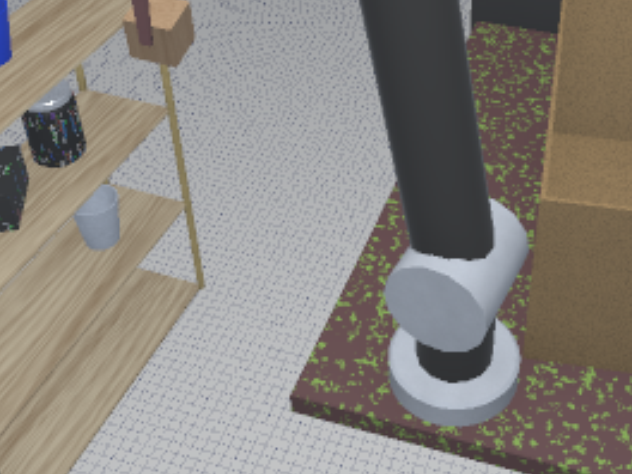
Checking the surface at (422,463) against the block at (163,29), the farther from the camera turns out to be the surface at (422,463).
The distance between the lens and the surface at (152,257) is 2.17 m.
Looking at the surface at (544,68) and the surface at (594,298), what sits nearer the lens is the surface at (594,298).
Measured from the camera, the farther of the surface at (575,156) and the surface at (171,156) is the surface at (171,156).
The actual distance between the block at (163,29) and the surface at (152,257) is close to 1.32 m.
The range from the camera to the surface at (472,274) is 0.85 m.
The 3D distance between the surface at (171,156) and the surface at (544,68) comes to 1.22 m.
